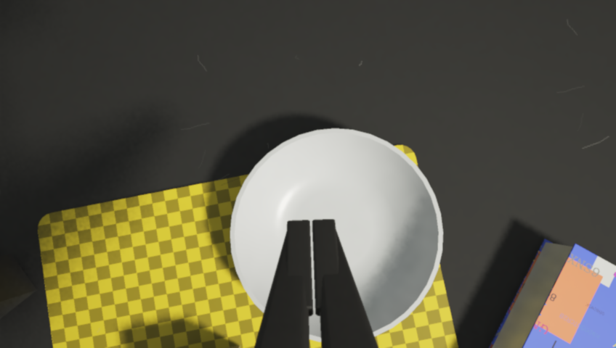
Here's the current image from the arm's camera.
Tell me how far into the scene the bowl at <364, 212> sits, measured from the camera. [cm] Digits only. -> 26.9
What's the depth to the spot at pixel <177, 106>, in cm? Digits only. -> 28.3
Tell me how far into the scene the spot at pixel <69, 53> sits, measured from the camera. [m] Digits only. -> 0.287
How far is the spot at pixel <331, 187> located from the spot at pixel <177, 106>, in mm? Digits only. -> 143
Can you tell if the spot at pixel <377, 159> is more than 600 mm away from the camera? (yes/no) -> No
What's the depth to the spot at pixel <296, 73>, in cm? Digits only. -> 28.4
